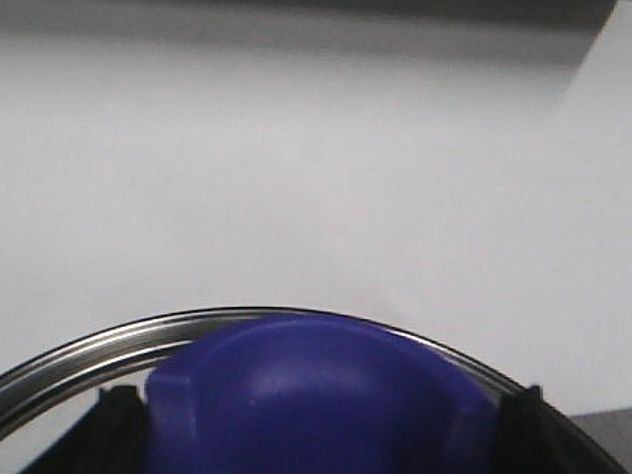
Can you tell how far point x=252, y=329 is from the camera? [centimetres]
12.3 centimetres
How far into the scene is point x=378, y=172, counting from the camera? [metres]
0.416 metres
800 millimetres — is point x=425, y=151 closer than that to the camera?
yes
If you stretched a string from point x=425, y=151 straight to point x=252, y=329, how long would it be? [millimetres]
312 millimetres
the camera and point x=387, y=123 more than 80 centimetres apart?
no
